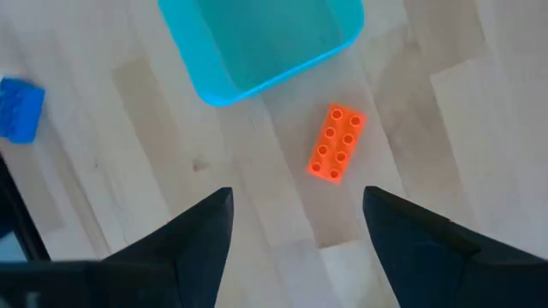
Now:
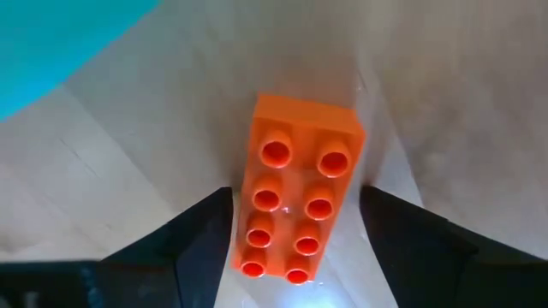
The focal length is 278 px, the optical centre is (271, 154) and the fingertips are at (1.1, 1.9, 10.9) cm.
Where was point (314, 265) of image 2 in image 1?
[344, 163]
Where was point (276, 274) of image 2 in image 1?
[325, 173]
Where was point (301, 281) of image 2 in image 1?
[336, 176]
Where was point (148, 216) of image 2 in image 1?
[271, 158]
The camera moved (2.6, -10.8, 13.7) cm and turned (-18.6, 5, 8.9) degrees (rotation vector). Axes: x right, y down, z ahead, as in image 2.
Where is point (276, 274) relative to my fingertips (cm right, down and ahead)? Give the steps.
In image 1: (325, 173)
Lens distortion: small
With the camera's turn undone = (325, 173) rotated by (18.6, -5, -8.9) degrees = (297, 75)
Disparity in y = 75 - 274 = -199 px
Pixels from centre = 75 - 154 = -79 px
Depth = (focal length * move down - pixels from centre * move ahead) / disparity = (278 * (-10.8) - (-79) * 13.7) / (-199) = (-3002.4 - (-1082.3)) / (-199) = -1920.1 / (-199) = 9.6 cm
Right of the camera = (x - centre x) * depth / focal length = (276 - 271) * 9.6 / 278 = 0.2 cm
Down from the camera = (y - centre y) * depth / focal length = (274 - 154) * 9.6 / 278 = 4.1 cm
From the fingertips = (right, down, depth) - fingertips = (0.2, 4.1, 9.6) - (1.1, 1.9, 10.9) = (-0.9, 2.2, -1.3) cm
Would the fingertips close on that exact spot? maybe
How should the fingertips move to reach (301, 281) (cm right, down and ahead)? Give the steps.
In image 1: (336, 176)
Lens distortion: small
With the camera's turn undone = (336, 176) rotated by (18.6, -5, -8.9) degrees = (308, 76)
Disparity in y = 76 - 281 = -205 px
Pixels from centre = 76 - 154 = -78 px
Depth = (focal length * move down - pixels from centre * move ahead) / disparity = (278 * (-10.8) - (-78) * 13.7) / (-205) = (-3002.4 - (-1068.6)) / (-205) = -1933.8 / (-205) = 9.4 cm
Right of the camera = (x - centre x) * depth / focal length = (301 - 271) * 9.4 / 278 = 1.0 cm
Down from the camera = (y - centre y) * depth / focal length = (281 - 154) * 9.4 / 278 = 4.3 cm
From the fingertips = (right, down, depth) - fingertips = (1.0, 4.3, 9.4) - (1.1, 1.9, 10.9) = (-0.1, 2.4, -1.5) cm
Would the fingertips close on that exact spot? no
